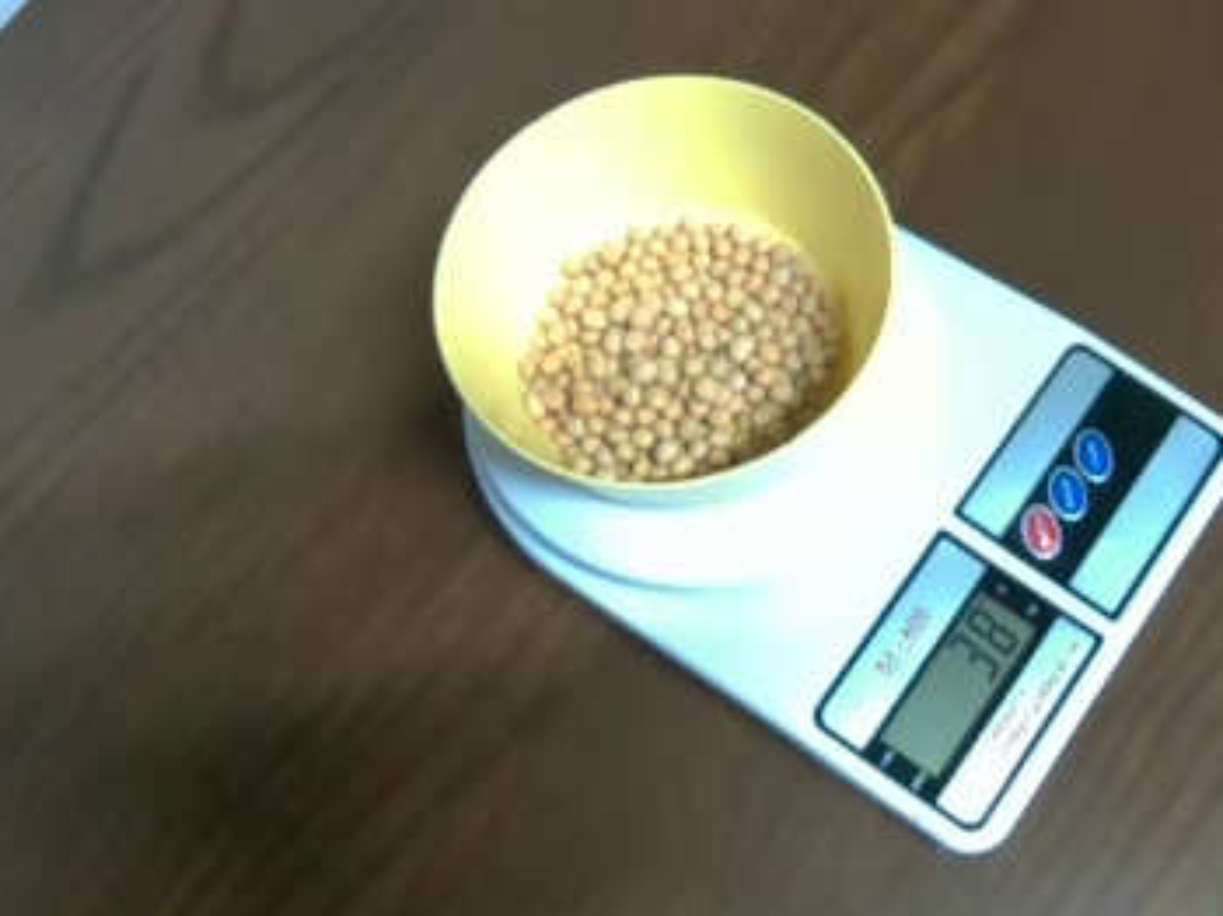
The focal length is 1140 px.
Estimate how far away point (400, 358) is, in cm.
38.1
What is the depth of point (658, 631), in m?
0.32
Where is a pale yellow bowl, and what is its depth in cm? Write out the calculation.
Location: (658, 152)
Edge pixels: (435, 290), (892, 290)
Apparent span = 892 − 435 = 457 px
Real span ≈ 11.8 cm
Distance from the camera = focal length × real span / apparent span = 1140 × 11.8 / 457 = 29.4 cm
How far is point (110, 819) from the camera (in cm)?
34.0
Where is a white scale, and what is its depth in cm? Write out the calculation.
Location: (906, 599)
Edge pixels: (702, 680), (976, 270)
Apparent span = √((976 − 702)² + (680 − 270)²) = 493 px
Real span ≈ 15.1 cm
Distance from the camera = focal length × real span / apparent span = 1140 × 15.1 / 493 = 34.9 cm
